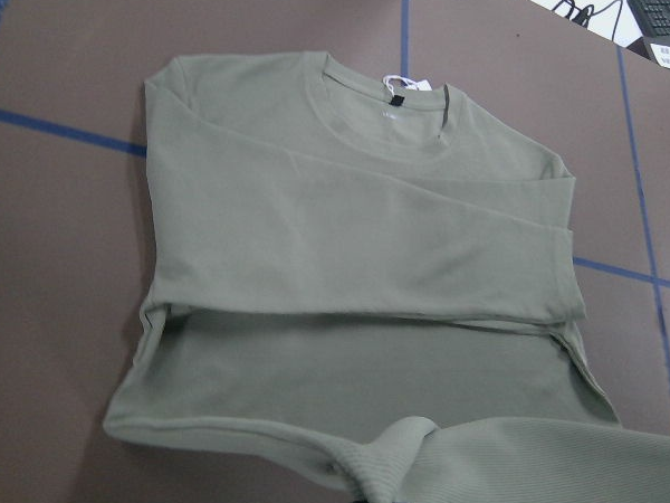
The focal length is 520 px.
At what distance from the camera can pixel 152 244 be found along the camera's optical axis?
43.8 cm

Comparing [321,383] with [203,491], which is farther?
[321,383]

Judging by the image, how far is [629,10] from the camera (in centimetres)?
109.2

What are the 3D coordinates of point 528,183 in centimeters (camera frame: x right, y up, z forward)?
(24.2, 8.4, 64.5)

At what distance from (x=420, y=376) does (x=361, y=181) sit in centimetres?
20.5

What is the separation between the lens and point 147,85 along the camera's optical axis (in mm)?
478

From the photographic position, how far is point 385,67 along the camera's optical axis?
610mm

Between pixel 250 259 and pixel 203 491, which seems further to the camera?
pixel 250 259

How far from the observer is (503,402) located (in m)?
0.531

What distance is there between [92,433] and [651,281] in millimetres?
690

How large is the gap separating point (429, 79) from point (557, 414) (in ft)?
1.354

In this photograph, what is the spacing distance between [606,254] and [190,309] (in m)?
0.536

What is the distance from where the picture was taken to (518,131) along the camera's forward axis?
67.2 cm

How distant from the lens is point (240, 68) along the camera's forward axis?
0.524 m

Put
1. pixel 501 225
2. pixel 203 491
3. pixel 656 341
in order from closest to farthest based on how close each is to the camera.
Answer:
pixel 203 491, pixel 501 225, pixel 656 341

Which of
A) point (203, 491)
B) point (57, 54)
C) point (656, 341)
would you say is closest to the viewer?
point (203, 491)

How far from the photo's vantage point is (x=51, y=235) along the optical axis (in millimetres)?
409

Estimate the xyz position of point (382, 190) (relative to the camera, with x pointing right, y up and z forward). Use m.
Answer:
(0.050, 0.064, 0.549)

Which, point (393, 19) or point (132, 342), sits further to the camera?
point (393, 19)

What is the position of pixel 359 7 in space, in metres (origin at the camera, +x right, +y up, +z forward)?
(0.029, 0.292, 0.622)

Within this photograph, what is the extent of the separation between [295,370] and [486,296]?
23.7cm

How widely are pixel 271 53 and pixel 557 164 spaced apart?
385 millimetres

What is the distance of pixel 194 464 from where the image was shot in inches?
15.71
